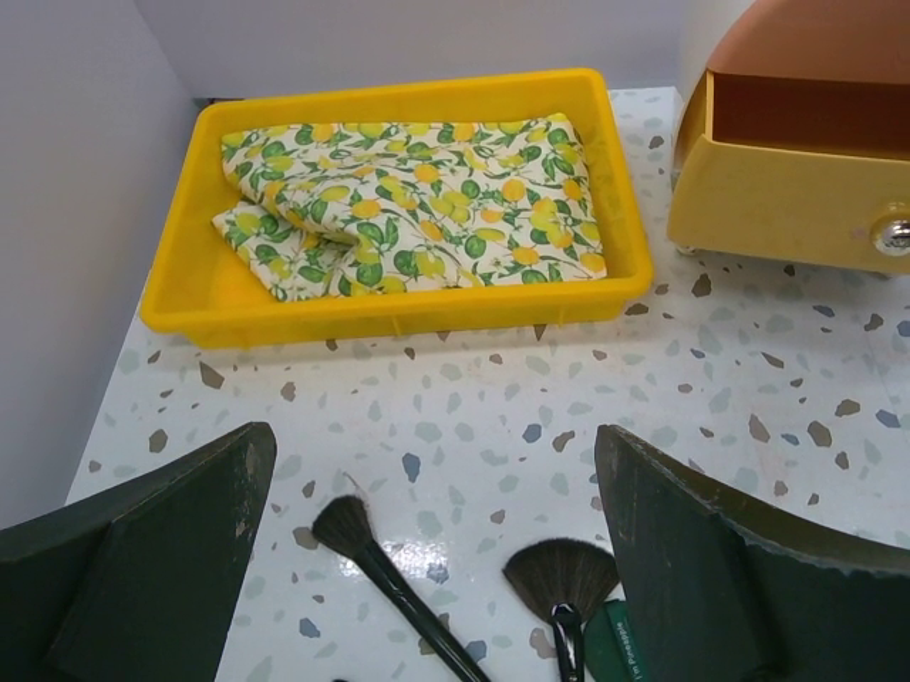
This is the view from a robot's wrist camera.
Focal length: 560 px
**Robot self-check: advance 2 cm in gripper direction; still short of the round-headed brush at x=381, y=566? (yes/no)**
yes

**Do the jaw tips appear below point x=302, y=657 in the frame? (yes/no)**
no

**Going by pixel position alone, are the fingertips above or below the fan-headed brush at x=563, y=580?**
above

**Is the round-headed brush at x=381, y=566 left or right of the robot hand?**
left

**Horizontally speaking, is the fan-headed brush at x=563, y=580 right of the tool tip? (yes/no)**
yes

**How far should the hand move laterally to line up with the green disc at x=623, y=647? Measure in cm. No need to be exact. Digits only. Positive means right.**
+10

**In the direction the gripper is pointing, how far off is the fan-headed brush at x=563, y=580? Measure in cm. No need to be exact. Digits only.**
4

